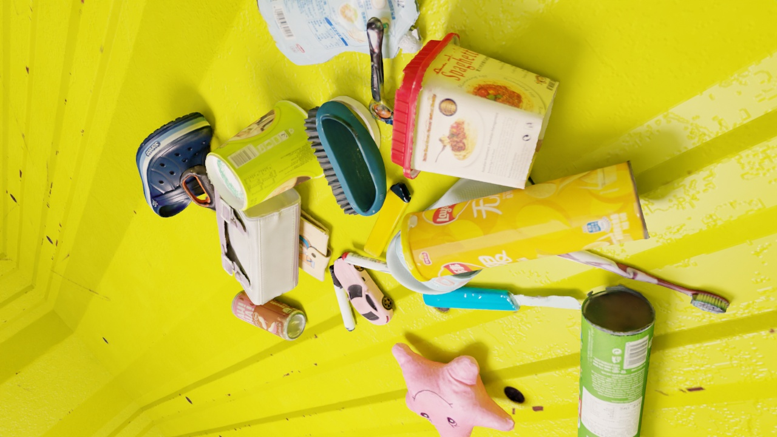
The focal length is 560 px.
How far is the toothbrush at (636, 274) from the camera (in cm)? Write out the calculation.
Edge pixels: (562, 254), (727, 309)
Physical size across the view: about 17.1 cm
Size in pixels = sqrt((727 - 562)^2 + (309 - 254)^2) = 174 px
Distance from the camera = focal length * physical size / size in pixels = 560 * 17.1 / 174 = 55.0 cm
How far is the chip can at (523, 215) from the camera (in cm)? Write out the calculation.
Edge pixels: (404, 256), (638, 199)
Physical size across the view: about 22.4 cm
Size in pixels = sqrt((638 - 404)^2 + (256 - 199)^2) = 241 px
Distance from the camera = focal length * physical size / size in pixels = 560 * 22.4 / 241 = 52.0 cm
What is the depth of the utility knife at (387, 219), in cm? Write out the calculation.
Edge pixels: (404, 183), (371, 255)
Physical size across the view: about 10.3 cm
Size in pixels = sqrt((404 - 371)^2 + (255 - 183)^2) = 79 px
Distance from the camera = focal length * physical size / size in pixels = 560 * 10.3 / 79 = 73.0 cm
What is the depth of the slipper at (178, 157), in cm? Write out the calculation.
Edge pixels: (198, 112), (161, 217)
Physical size across the view: about 17.9 cm
Size in pixels = sqrt((198 - 161)^2 + (217 - 112)^2) = 111 px
Distance from the camera = focal length * physical size / size in pixels = 560 * 17.9 / 111 = 90.3 cm
